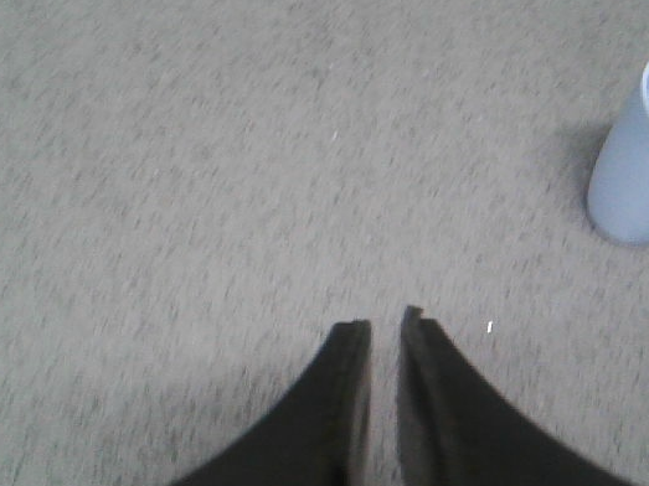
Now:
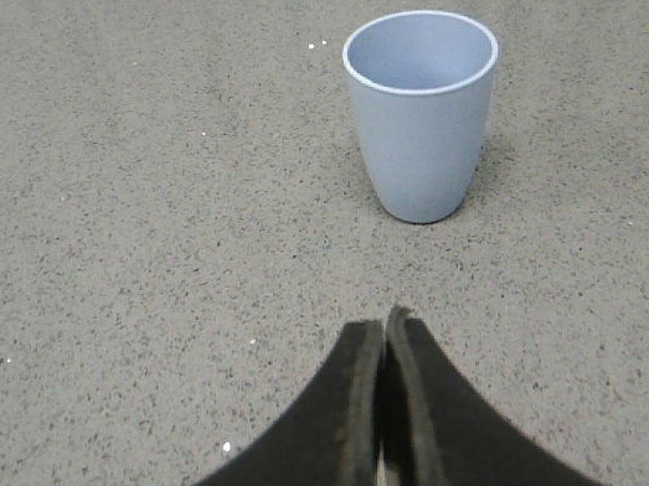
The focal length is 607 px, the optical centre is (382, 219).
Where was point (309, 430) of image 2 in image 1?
on the gripper
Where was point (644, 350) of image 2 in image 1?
hidden
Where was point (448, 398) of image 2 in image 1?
on the gripper
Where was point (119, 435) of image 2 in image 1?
out of view
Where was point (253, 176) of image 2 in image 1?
[79, 221]
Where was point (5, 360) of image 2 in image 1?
out of view
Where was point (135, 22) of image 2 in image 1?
out of view
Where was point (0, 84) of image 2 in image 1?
out of view
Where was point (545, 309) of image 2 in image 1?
hidden
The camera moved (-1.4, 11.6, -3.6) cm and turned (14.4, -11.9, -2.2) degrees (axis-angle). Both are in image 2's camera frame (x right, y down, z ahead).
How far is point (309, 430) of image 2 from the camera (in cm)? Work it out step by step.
In image 1: it moves with the camera, so can't triangulate
Depth ≈ 7.9 cm
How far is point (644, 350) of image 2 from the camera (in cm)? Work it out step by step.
In image 1: hidden, so can't triangulate
Depth ≈ 30.1 cm
